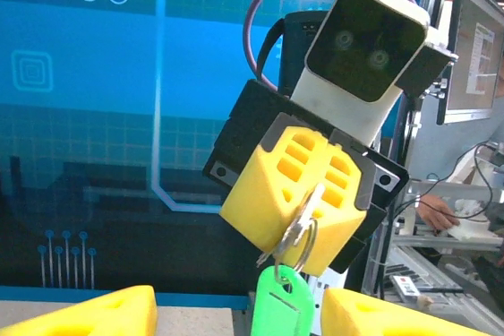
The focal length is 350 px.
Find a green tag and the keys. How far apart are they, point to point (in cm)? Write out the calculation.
Green tag: pixel (282, 327), depth: about 10.4 cm
Keys: pixel (302, 224), depth: about 11.4 cm
Difference in the image plane: about 3.1 cm
Depth difference = 11.4 - 10.4 = 1.0 cm
Total distance = sqrt(difference in the image plane^2 + depth difference^2) = sqrt(3.1^2 + 1.0^2) = 3.3 cm
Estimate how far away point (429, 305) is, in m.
0.820
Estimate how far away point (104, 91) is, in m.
0.694
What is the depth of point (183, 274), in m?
0.811
